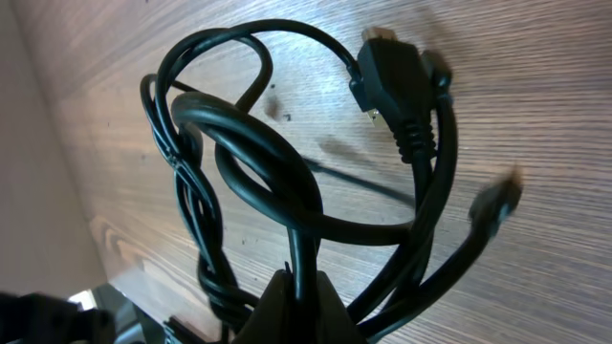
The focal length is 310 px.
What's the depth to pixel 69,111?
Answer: ~657 millimetres
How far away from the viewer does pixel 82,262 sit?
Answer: ~844 millimetres
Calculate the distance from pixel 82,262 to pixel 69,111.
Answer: ~435 millimetres
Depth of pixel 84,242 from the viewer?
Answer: ~843 millimetres
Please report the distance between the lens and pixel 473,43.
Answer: ~169 millimetres
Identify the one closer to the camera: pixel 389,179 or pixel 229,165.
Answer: Pixel 229,165
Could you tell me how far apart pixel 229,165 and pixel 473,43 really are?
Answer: ~157 millimetres
